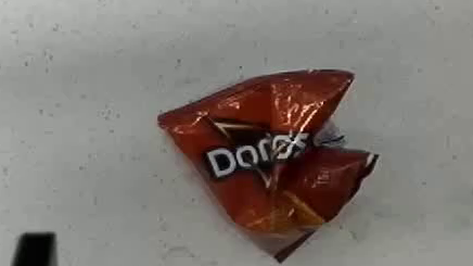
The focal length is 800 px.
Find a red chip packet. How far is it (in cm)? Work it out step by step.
Location: (256, 137)
Endpoints: (213, 193), (347, 91)
Apparent size = √((347 − 213)² + (193 − 91)²) = 168 px
Actual size ≈ 11.7 cm
Distance from the camera = focal length × actual size ÷ apparent size = 800 × 11.7 ÷ 168 = 55.7 cm
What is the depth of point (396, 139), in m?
0.59
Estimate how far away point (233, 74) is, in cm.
54.7
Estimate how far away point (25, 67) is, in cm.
52.1
